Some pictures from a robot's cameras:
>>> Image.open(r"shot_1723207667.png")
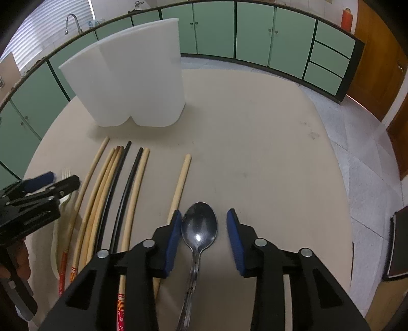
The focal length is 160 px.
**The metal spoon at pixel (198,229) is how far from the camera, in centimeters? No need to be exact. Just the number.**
11

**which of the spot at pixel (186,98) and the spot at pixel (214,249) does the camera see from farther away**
spot at pixel (186,98)

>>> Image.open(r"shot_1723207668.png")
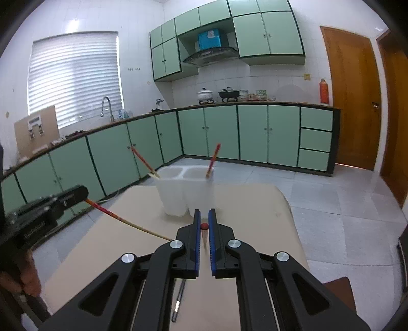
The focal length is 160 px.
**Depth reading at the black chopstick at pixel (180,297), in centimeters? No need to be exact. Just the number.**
21

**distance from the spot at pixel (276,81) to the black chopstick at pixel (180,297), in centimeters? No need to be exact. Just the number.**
237

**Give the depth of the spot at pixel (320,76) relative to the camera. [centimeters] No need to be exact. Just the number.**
133

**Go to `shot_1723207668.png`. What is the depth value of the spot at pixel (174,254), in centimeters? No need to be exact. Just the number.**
7

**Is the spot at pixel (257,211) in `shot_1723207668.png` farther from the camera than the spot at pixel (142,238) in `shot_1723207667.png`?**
yes

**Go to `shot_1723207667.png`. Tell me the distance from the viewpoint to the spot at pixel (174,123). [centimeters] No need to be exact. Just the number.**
18

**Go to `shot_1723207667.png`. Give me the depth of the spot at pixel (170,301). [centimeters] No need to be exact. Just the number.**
9

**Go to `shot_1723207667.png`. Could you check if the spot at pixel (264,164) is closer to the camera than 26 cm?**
yes

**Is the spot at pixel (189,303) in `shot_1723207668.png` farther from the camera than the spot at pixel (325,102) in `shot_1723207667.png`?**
no

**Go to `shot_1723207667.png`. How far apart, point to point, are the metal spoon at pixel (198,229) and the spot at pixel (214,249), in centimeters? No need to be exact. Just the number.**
2

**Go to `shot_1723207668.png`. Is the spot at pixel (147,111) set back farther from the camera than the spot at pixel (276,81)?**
yes

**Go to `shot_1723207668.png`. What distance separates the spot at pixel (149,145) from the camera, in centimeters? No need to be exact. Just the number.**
185

